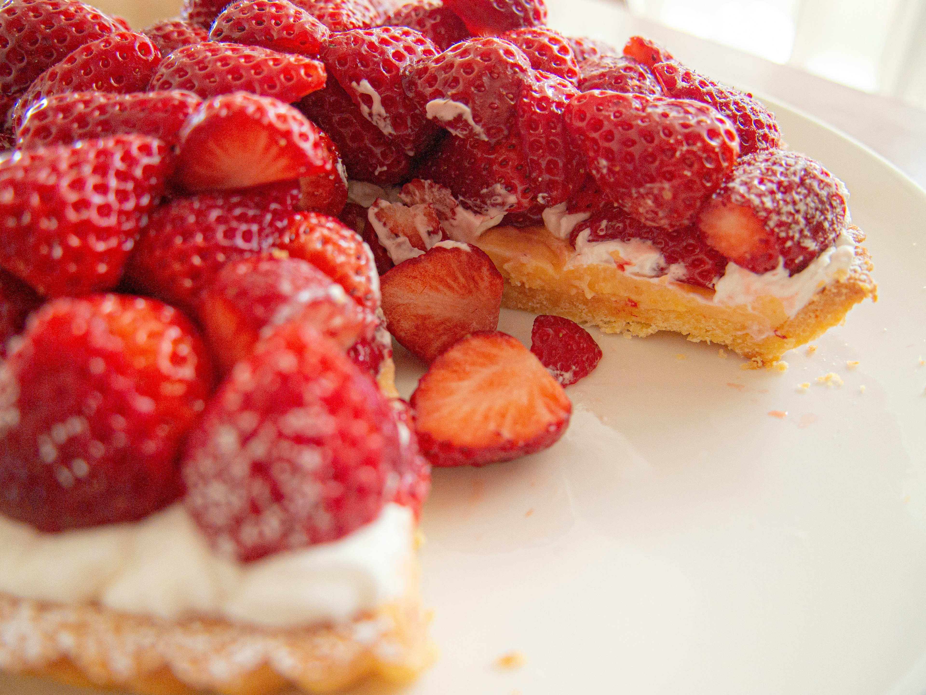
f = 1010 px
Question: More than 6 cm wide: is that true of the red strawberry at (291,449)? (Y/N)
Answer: N.

